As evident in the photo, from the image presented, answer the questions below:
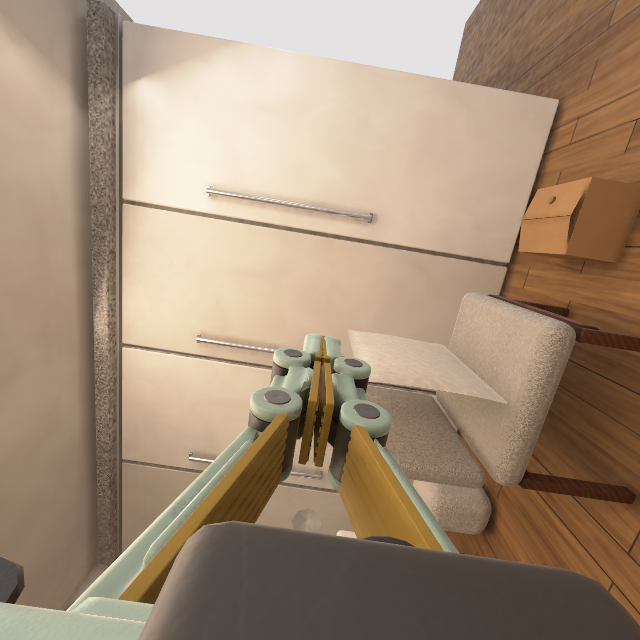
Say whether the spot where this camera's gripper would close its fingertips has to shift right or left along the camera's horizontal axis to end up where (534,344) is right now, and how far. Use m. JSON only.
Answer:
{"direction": "right", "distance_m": 0.671}

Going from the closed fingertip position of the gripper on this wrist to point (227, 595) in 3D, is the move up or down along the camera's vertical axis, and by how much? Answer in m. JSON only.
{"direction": "up", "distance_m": 0.016}

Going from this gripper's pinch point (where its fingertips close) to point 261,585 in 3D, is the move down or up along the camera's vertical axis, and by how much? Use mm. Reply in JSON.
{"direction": "up", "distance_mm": 16}

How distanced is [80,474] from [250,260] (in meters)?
1.987

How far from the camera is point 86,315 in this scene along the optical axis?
2072mm

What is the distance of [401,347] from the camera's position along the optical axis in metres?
1.303

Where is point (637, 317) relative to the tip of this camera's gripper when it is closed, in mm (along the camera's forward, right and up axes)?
(978, 1195, 41)

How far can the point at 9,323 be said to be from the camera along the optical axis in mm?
1551

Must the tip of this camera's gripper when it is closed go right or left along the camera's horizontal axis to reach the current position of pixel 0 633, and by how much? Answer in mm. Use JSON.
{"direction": "left", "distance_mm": 30}

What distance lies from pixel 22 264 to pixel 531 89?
10.524 ft

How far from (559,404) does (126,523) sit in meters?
3.172

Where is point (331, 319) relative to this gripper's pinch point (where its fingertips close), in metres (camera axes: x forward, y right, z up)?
(1.902, 0.078, 0.035)

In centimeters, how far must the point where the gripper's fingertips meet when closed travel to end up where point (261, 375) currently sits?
208.4

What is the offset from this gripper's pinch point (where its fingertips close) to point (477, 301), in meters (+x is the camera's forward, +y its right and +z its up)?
(1.172, 0.690, 0.112)

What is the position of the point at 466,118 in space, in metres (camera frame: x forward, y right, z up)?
(1.796, 0.838, 1.153)

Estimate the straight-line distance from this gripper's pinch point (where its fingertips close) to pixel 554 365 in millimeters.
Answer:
1036

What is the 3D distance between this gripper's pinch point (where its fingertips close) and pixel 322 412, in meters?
0.068

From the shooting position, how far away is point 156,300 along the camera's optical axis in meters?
2.088

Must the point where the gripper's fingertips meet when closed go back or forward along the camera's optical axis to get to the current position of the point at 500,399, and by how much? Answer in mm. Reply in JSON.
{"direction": "forward", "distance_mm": 812}

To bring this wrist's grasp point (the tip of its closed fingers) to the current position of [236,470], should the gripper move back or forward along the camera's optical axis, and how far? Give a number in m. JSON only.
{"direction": "back", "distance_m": 0.116}
